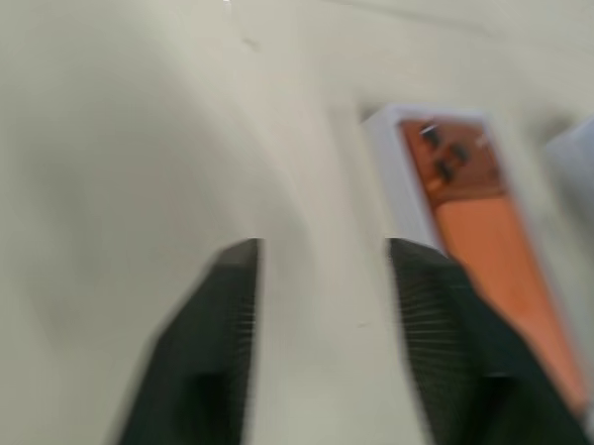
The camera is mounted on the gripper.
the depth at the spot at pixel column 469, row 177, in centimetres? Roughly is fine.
about 22 centimetres
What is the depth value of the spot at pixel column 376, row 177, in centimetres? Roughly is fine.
about 21 centimetres
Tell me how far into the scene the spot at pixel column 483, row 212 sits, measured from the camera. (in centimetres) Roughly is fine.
about 21 centimetres
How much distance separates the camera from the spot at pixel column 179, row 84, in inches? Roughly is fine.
about 7 inches
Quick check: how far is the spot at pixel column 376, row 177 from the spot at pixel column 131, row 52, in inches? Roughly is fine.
about 5 inches
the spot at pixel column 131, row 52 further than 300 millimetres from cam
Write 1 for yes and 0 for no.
0
